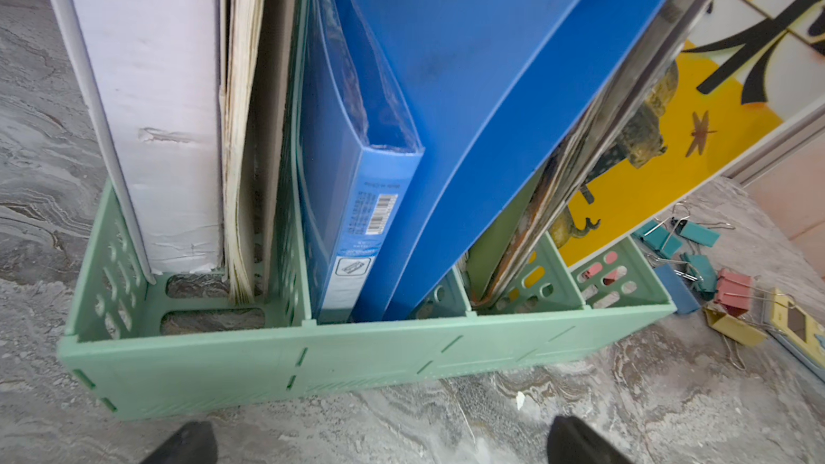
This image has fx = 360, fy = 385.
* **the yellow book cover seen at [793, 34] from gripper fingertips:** 26.1 centimeters
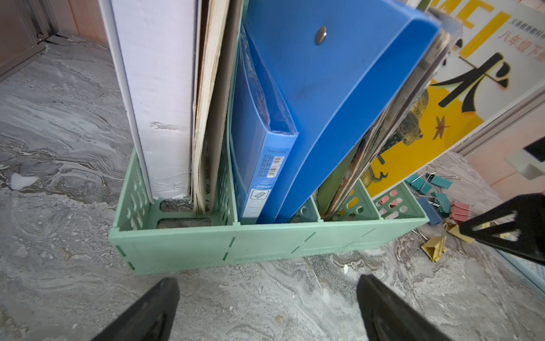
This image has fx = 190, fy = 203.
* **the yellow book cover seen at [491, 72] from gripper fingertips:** 26.7 centimeters
